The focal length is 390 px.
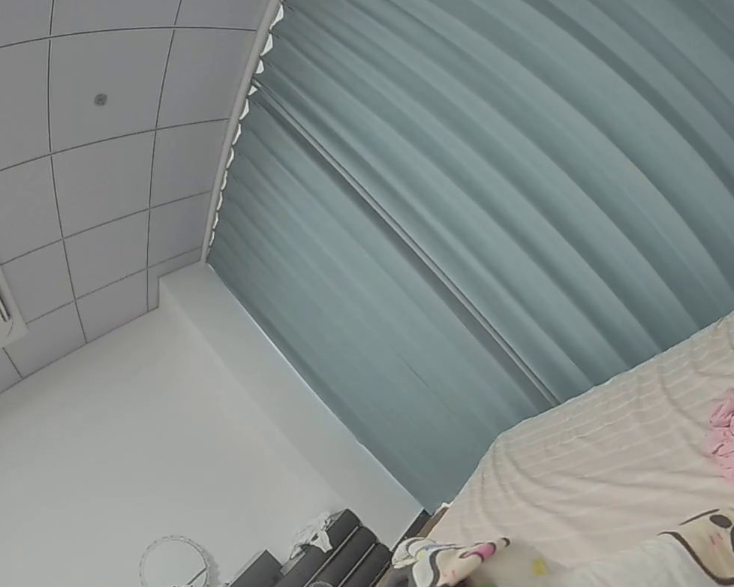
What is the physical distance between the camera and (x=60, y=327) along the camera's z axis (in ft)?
8.389

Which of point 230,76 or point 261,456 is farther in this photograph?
point 261,456

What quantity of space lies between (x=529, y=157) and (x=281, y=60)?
5.035 feet

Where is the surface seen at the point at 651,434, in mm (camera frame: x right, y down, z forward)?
(748, 350, 808)

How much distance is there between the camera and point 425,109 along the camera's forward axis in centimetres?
171.1

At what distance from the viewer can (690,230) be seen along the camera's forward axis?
3.806ft

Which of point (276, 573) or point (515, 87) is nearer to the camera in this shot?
point (515, 87)

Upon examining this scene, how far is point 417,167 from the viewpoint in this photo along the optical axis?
1841 millimetres

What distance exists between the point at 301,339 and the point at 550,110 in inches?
89.41

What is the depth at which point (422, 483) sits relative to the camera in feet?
8.839

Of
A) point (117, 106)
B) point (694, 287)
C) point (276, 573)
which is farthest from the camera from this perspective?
point (276, 573)

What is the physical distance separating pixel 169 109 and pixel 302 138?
799 mm

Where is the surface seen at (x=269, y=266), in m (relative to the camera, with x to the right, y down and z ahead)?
(-0.714, -0.209, 2.879)

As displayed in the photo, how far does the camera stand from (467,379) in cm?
207.9

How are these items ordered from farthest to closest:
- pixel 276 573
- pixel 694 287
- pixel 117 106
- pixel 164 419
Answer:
pixel 164 419
pixel 276 573
pixel 117 106
pixel 694 287

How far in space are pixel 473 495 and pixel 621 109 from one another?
1.620m

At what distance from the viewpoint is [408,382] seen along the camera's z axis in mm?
2387

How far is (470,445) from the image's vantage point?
2233 mm

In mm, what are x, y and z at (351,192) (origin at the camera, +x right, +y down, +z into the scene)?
(-89, -553, 2149)

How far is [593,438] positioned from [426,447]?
5.299 feet

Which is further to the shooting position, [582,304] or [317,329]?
[317,329]

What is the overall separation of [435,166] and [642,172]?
894 mm

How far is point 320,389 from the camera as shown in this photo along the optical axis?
10.104 feet
